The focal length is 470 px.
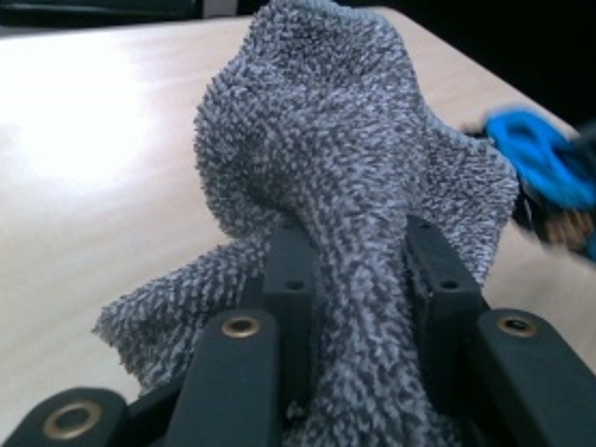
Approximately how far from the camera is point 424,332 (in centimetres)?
7.4

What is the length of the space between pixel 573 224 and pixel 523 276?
0.479 ft

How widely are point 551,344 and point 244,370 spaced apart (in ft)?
0.141

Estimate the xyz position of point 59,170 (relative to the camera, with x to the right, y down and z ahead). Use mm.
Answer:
(-132, -29, 260)

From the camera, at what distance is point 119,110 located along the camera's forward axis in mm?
309

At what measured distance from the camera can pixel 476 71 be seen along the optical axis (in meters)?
0.524

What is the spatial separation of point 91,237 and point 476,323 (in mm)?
211

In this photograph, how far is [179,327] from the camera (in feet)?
0.319

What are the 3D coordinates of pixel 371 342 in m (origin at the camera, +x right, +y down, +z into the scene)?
(0.012, 0.019, 0.074)

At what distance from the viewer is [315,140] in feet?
0.326

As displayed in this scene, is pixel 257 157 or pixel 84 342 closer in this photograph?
pixel 257 157

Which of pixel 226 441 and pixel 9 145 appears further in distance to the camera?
pixel 9 145

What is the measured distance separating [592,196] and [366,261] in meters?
0.131

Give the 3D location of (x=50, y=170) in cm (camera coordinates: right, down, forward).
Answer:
(-13.6, -2.9, 25.8)

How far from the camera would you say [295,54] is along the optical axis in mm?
123

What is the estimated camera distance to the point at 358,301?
79 mm

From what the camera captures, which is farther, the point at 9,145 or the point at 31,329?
the point at 9,145

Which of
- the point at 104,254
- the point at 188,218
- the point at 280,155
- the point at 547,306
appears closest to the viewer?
the point at 280,155

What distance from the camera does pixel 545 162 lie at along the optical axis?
17.8 centimetres

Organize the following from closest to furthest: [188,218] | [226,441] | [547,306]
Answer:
1. [226,441]
2. [188,218]
3. [547,306]

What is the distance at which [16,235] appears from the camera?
225 millimetres

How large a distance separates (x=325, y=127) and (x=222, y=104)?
0.098ft
